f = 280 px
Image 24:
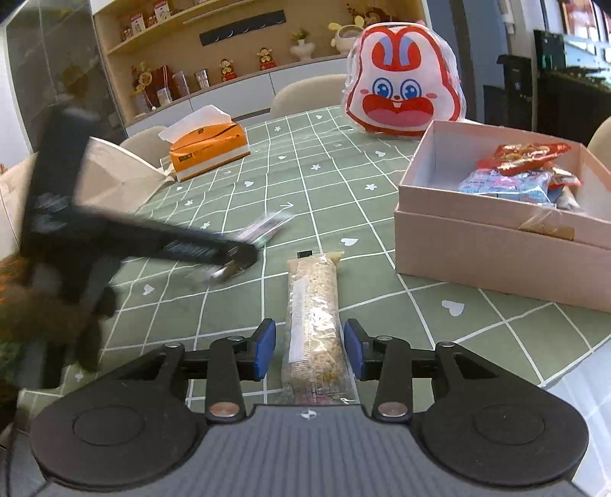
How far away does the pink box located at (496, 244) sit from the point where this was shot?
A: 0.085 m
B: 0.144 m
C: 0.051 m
B
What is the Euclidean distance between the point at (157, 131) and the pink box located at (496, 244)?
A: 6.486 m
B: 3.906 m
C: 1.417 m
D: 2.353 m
C
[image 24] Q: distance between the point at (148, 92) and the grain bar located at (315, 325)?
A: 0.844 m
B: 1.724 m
B
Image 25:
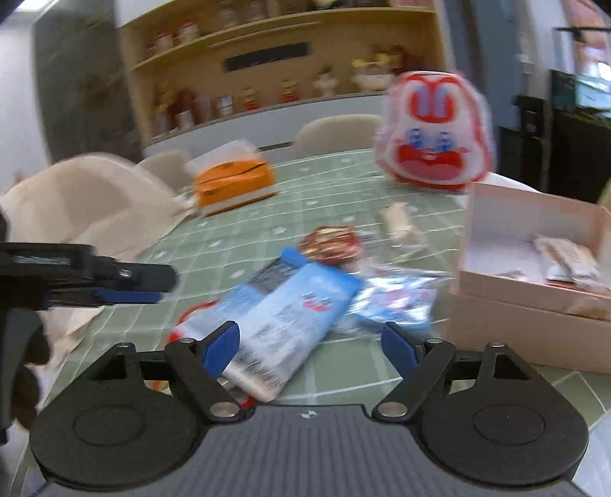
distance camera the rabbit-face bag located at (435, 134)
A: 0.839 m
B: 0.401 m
B
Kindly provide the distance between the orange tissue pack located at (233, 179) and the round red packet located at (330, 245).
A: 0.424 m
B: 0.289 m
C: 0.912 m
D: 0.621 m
B
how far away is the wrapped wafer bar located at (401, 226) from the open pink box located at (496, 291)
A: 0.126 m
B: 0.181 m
B
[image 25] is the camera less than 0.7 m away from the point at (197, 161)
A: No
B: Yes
B
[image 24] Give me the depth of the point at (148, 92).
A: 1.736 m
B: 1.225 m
B
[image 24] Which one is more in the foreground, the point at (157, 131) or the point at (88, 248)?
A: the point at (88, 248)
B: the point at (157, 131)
A
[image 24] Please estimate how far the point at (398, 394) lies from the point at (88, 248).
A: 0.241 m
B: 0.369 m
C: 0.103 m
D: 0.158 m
D
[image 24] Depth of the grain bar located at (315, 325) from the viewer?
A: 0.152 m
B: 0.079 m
A
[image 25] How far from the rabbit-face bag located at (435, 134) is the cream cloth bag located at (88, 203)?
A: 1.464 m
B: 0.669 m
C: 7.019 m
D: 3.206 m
B
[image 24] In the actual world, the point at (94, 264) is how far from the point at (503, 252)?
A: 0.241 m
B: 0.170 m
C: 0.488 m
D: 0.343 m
A
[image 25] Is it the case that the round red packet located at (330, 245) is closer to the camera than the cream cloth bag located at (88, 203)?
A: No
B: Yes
B
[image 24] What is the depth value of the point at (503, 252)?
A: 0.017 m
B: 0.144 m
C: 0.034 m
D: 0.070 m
B
